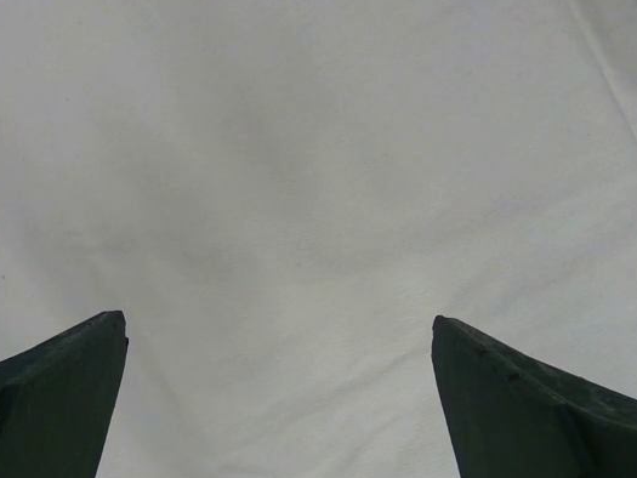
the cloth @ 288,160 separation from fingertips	160 mm
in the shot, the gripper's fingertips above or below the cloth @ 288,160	below
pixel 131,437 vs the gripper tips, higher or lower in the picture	lower
